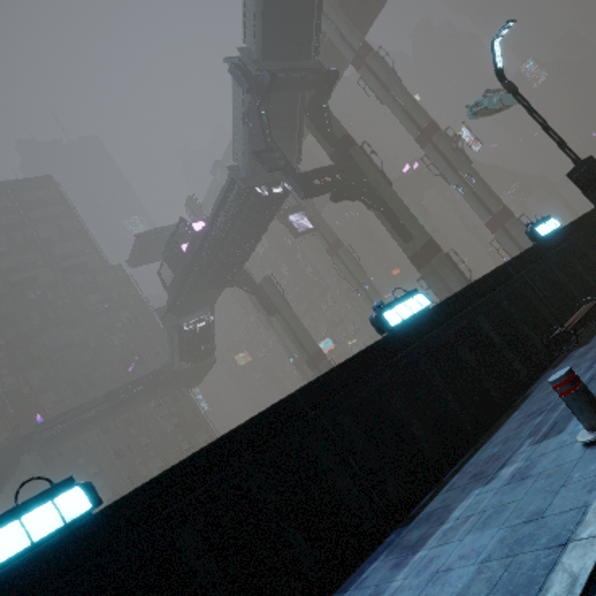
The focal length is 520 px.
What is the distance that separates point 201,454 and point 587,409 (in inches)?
149

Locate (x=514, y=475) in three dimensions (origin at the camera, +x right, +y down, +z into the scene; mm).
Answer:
(2089, 1711, 4869)

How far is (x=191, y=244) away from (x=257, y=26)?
55.9ft

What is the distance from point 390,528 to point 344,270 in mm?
47443

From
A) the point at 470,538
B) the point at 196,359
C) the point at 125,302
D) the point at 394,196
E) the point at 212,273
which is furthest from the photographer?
the point at 125,302

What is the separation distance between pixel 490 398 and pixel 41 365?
58.8 meters

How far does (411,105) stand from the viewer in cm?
4182

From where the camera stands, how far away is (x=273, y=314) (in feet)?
148

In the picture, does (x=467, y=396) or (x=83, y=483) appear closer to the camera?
(x=83, y=483)

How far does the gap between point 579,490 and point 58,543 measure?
170 inches

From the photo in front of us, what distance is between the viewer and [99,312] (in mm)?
62137

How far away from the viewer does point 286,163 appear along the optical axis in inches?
1191

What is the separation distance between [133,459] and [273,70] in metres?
42.1

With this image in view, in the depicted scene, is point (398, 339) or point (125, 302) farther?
point (125, 302)

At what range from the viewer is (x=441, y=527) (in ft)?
16.1

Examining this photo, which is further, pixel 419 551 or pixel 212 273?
pixel 212 273

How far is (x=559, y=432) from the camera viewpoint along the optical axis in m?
5.18

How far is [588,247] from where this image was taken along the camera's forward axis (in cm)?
1205

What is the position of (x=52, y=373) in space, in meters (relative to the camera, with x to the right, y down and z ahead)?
(-26.83, 8.37, 57.52)

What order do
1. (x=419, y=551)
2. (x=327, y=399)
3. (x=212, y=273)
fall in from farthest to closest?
(x=212, y=273)
(x=327, y=399)
(x=419, y=551)

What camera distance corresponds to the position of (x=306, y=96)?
116 feet

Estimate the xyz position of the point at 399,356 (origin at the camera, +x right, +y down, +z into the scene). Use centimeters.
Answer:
(149, 85, 744)

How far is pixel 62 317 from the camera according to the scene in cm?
6158
